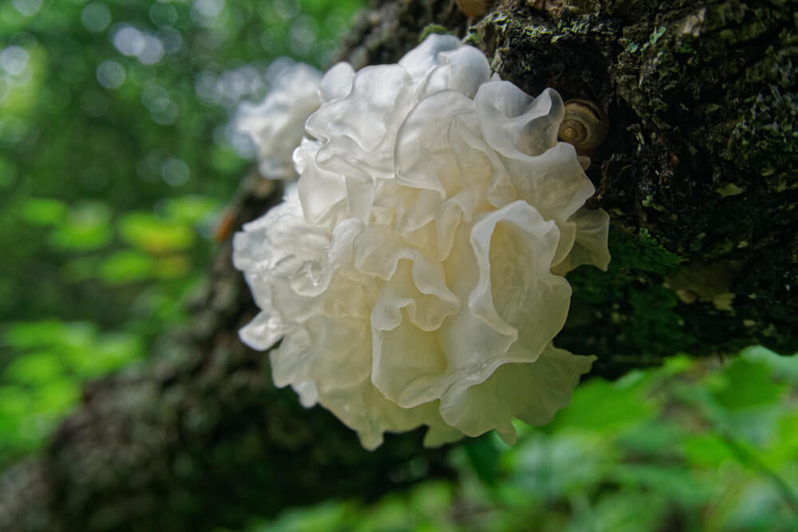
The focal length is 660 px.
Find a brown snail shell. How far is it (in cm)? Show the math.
Pixel: (584, 124)
Edge pixels: (579, 98), (589, 152)
Span in pixels = sqrt((589 - 579)^2 + (152 - 98)^2) = 55 px
True span: about 1.2 cm
Distance from the camera = focal length * true span / span in pixels = 660 * 1.2 / 55 = 14.4 cm
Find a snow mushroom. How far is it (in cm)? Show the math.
Pixel: (425, 251)
Edge pixels: (400, 430), (454, 37)
Span in pixels = sqrt((454 - 400)^2 + (430 - 37)^2) = 397 px
True span: about 8.2 cm
Distance from the camera = focal length * true span / span in pixels = 660 * 8.2 / 397 = 13.6 cm
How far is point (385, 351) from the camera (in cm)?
13.8
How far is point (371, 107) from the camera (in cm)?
13.9
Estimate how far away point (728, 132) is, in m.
0.127
